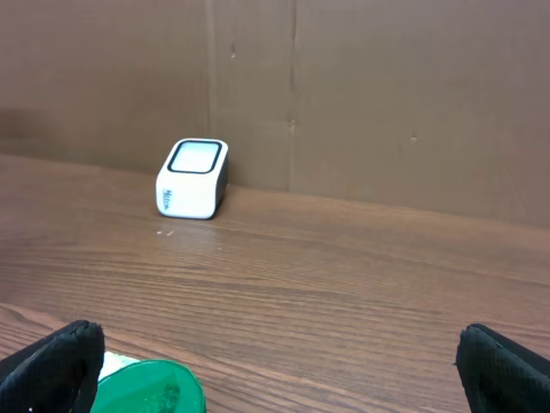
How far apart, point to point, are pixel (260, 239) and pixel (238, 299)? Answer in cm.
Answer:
Straight line: 13 centimetres.
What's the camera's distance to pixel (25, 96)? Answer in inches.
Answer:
It's roughly 30 inches from the lens.
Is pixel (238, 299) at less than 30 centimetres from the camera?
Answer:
no
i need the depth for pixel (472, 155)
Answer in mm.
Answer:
Maybe 543 millimetres.
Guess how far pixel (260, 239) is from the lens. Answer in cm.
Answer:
51 centimetres.
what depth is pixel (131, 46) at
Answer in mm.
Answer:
Estimated at 643 millimetres.
